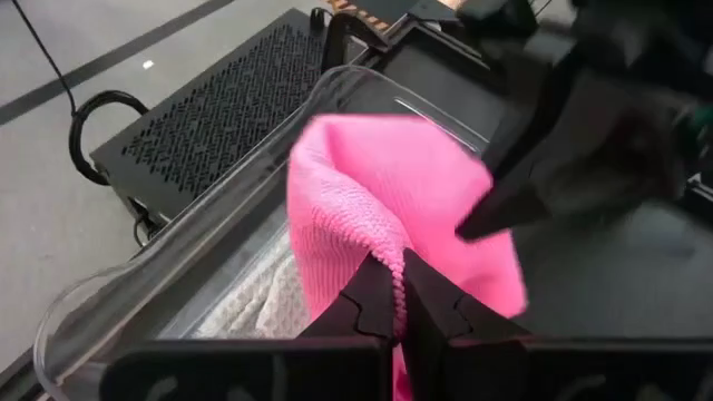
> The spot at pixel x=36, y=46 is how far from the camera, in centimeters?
136
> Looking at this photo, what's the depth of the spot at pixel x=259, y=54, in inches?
32
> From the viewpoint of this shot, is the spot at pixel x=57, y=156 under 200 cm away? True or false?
True
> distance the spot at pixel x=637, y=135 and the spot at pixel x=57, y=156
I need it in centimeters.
150
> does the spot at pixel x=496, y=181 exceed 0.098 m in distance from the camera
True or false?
True
